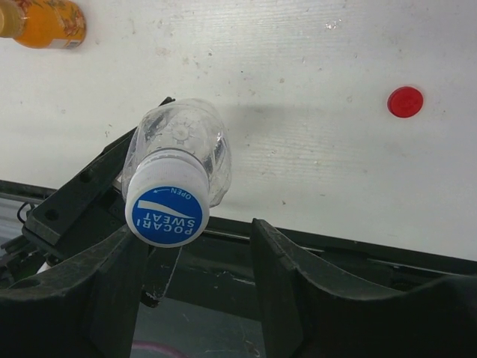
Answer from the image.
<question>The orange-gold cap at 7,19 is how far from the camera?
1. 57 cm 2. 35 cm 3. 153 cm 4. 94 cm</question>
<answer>2</answer>
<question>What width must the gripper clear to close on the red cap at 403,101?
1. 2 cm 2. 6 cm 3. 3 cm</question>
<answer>3</answer>
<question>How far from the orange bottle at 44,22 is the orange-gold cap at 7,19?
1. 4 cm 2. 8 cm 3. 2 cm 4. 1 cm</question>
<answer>1</answer>
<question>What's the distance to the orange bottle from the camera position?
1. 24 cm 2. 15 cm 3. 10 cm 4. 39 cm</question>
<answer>4</answer>
